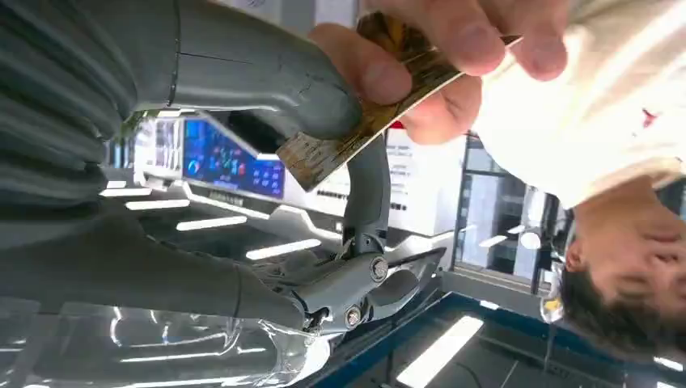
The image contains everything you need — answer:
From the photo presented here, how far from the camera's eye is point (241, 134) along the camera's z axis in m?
1.018
